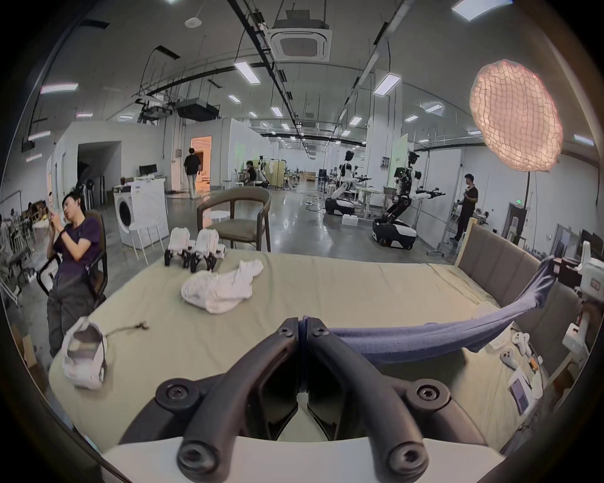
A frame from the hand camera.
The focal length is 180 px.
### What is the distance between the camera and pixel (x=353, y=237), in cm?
288.5 centimeters

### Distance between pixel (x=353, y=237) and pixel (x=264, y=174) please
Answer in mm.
5302 millimeters

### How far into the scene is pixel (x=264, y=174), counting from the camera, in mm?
6784 millimeters

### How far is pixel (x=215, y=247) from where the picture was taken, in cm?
83.3 centimeters

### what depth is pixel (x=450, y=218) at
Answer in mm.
2152 millimeters

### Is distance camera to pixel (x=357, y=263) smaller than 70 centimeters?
no

